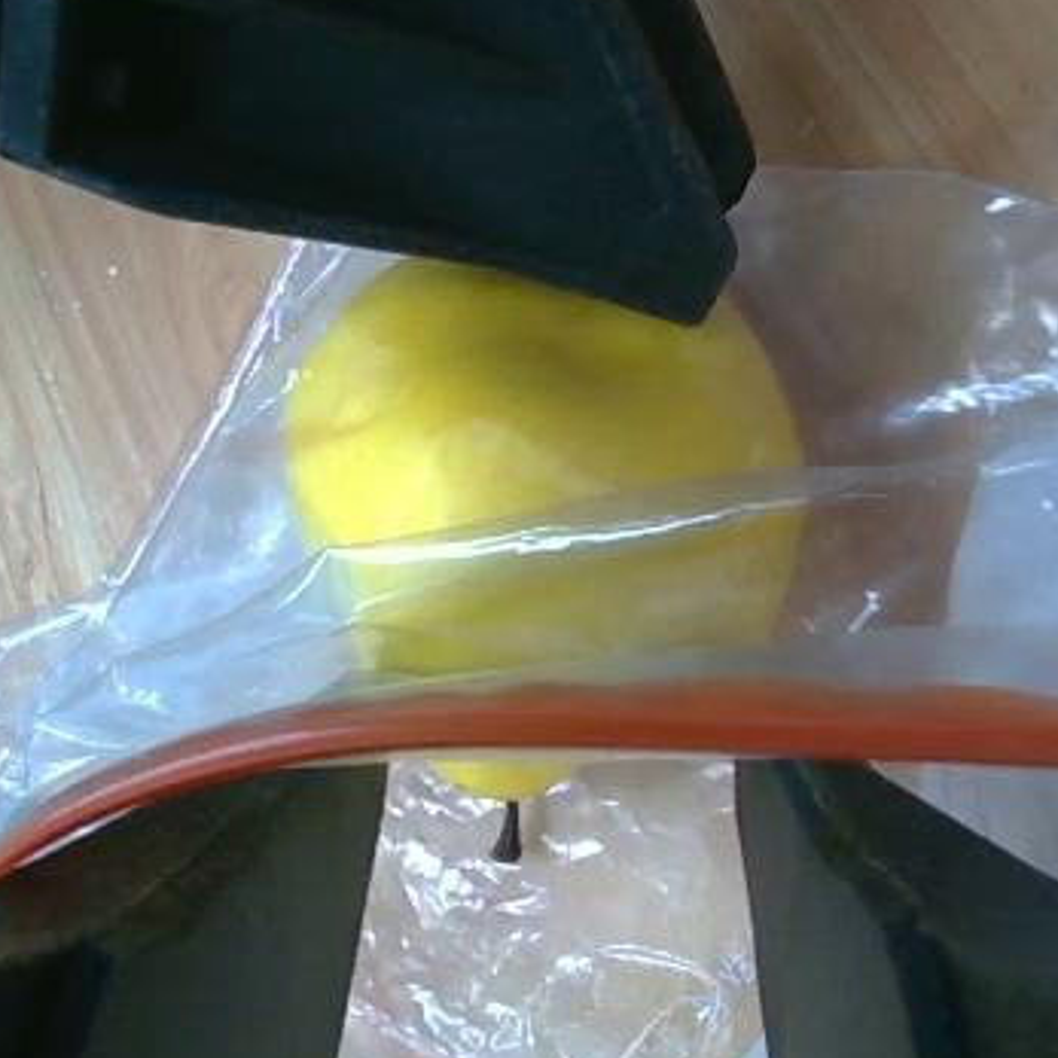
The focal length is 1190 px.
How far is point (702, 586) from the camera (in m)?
0.154
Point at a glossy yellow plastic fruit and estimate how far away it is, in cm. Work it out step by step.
Location: (486, 419)
Opposite edges: (291, 468), (788, 468)
Span in the image = 788 - 291 = 497 px
True span ≈ 6.6 cm
Depth = focal length × true span / span in the image = 1190 × 6.6 / 497 = 15.8 cm
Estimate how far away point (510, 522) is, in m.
0.146
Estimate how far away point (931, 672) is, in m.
0.170
